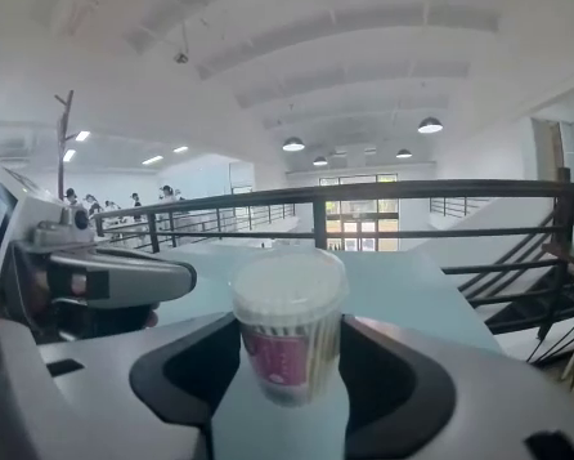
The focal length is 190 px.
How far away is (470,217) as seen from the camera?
1.73m

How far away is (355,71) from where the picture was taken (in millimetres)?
3295

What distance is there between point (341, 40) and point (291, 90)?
71.19 inches

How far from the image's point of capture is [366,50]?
2672mm

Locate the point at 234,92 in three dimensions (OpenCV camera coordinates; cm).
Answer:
(-130.4, -336.2, 403.7)

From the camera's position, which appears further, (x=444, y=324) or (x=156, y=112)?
(x=156, y=112)

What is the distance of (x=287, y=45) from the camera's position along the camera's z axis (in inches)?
103.18

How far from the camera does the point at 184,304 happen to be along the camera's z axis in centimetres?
44.8

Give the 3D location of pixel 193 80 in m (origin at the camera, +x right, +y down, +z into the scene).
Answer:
(-2.010, -3.134, 3.232)

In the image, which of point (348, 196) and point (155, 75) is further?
point (155, 75)

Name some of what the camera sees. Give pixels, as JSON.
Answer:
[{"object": "cotton swab container", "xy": [290, 345]}]

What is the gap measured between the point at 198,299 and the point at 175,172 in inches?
296.04

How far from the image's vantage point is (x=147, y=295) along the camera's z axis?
11.8cm

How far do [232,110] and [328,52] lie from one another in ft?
9.09

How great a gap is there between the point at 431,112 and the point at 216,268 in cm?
668.8

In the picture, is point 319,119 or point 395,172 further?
point 395,172

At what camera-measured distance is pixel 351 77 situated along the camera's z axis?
11.520ft

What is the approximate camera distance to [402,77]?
3202 mm
